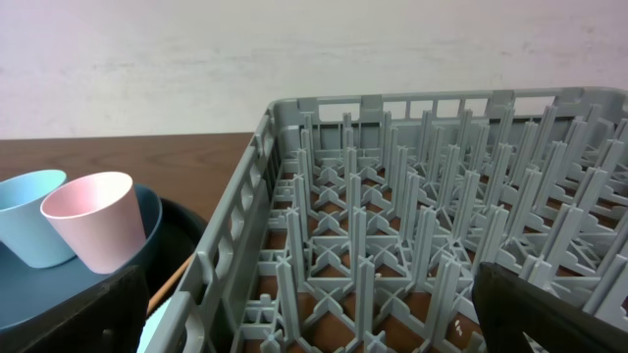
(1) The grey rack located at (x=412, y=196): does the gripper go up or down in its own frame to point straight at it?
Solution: down
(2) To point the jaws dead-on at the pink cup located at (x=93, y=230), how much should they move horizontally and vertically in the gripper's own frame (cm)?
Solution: left by 19.3 cm, then down by 9.0 cm
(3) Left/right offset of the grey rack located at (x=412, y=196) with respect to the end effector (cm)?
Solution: right by 9.9 cm
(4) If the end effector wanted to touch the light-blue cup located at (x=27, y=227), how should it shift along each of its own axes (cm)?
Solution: left by 27.1 cm, then down by 10.0 cm, then forward by 17.9 cm
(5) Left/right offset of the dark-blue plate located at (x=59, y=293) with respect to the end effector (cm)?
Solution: left by 24.2 cm
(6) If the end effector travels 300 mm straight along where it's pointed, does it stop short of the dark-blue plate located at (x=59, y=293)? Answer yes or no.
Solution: no
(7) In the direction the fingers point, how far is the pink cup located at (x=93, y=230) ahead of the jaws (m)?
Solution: 0.160 m
